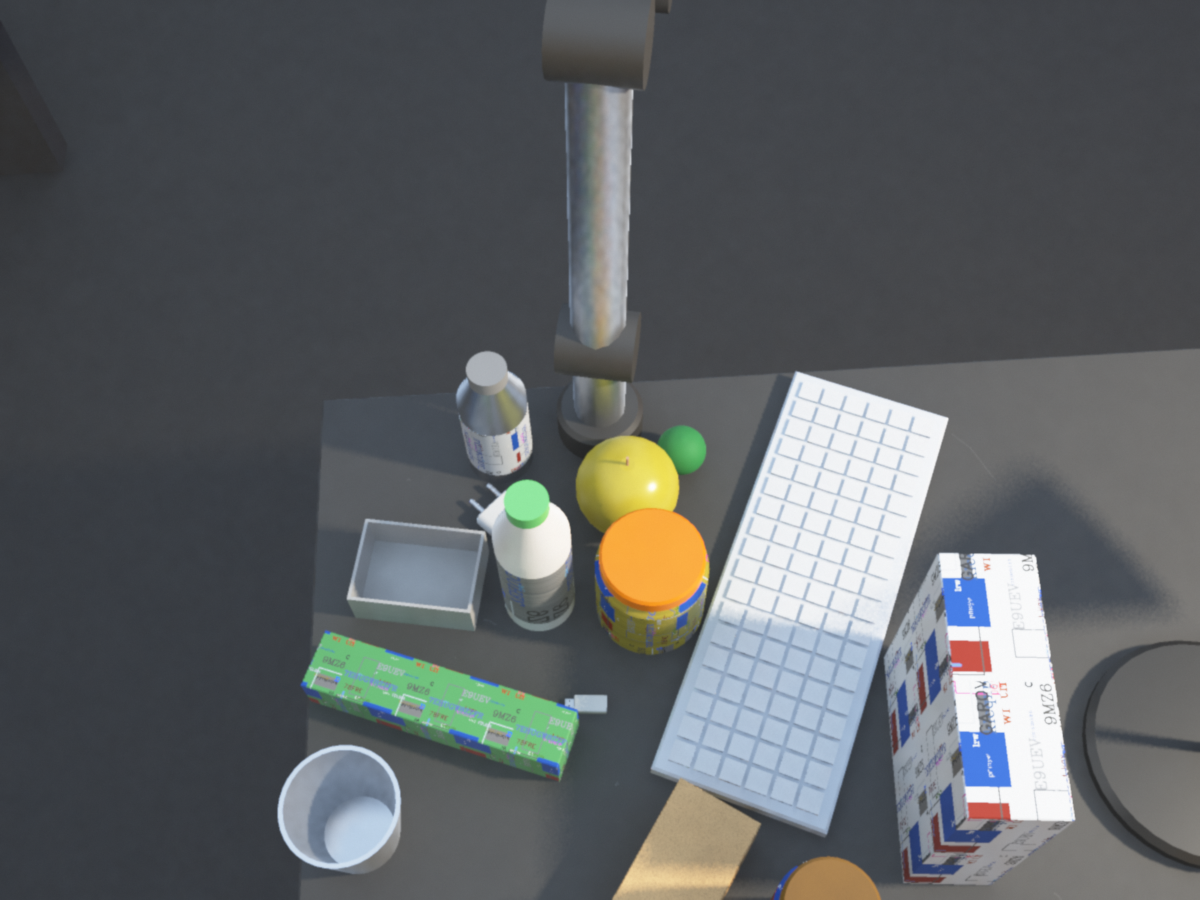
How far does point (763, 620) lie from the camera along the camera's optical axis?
977 millimetres

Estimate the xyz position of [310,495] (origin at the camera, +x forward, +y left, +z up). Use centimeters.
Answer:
(188.4, 42.0, -6.6)

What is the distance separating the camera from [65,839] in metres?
1.651

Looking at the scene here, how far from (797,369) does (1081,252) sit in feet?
1.695

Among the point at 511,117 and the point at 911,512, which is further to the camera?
the point at 511,117

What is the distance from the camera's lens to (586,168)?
80.4 cm

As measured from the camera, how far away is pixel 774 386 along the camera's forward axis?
109.6 cm

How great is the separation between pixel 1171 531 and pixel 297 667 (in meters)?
1.152

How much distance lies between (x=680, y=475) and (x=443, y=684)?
10.30 inches

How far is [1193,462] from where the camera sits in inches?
41.56

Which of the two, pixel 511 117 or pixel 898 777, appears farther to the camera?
pixel 511 117

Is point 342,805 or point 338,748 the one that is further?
point 342,805

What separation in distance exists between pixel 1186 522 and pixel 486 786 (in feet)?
1.917

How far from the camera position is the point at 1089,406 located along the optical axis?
1.082m

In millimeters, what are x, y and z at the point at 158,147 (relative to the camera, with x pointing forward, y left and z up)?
(2210, 751, 514)

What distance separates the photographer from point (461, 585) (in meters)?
1.009

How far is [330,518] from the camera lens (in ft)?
3.417
